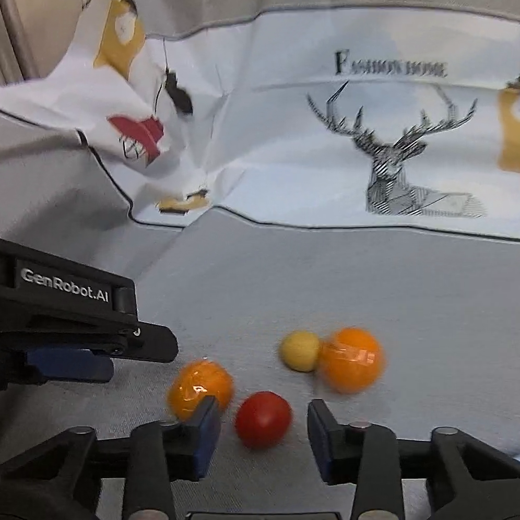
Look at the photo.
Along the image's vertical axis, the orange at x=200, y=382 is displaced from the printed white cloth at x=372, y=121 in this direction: down.
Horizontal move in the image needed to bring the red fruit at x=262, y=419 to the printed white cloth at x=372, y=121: right.
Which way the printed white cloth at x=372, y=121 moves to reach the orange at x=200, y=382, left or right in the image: left.
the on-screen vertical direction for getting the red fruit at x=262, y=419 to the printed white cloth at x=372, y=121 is up
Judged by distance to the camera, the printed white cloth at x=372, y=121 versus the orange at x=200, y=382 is farther.
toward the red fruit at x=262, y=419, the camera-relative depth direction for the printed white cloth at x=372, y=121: closer
